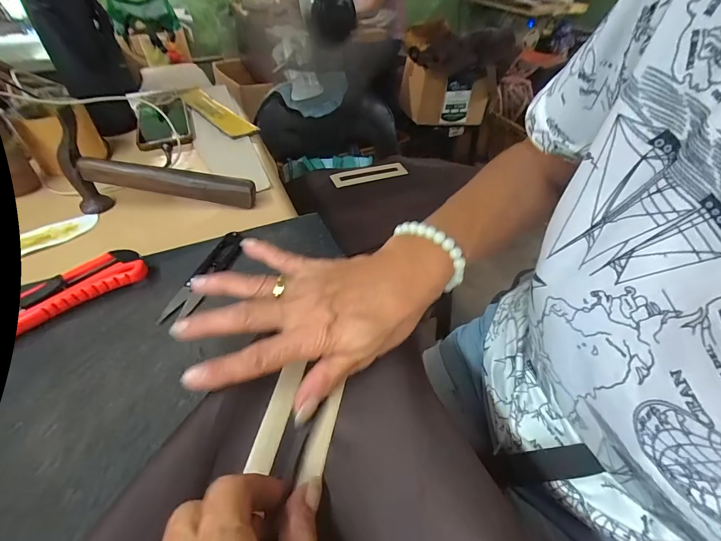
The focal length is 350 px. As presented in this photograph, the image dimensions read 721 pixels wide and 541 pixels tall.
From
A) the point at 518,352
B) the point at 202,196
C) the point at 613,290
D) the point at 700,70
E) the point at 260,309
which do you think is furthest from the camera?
the point at 202,196

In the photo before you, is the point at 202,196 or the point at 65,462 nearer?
the point at 65,462

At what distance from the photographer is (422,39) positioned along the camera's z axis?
2333 mm

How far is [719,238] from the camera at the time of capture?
13.1 centimetres

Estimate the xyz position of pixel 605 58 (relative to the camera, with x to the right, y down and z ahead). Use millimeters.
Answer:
(132, -115, 187)

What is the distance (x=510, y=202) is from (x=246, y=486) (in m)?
0.244

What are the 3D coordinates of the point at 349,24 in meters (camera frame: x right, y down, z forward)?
(-0.019, -0.432, 0.608)

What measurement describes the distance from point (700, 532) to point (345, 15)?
2.305ft

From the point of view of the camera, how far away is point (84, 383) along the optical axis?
0.727ft

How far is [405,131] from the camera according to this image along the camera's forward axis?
1.629 metres

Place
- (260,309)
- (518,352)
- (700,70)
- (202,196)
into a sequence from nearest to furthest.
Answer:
(700,70), (260,309), (518,352), (202,196)

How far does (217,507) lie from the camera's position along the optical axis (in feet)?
0.437

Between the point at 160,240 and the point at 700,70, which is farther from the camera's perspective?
the point at 160,240

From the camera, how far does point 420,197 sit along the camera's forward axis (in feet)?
2.148

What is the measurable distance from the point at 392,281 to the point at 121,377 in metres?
0.187

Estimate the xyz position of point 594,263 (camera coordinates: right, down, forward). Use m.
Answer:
(0.121, -0.004, 0.178)

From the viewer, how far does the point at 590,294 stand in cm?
18.3

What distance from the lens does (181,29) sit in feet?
5.617

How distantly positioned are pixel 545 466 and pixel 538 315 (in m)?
0.137

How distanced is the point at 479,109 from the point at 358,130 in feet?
3.527

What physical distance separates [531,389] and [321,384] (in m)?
0.207

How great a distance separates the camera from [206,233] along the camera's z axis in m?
0.388

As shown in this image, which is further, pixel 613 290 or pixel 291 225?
pixel 291 225
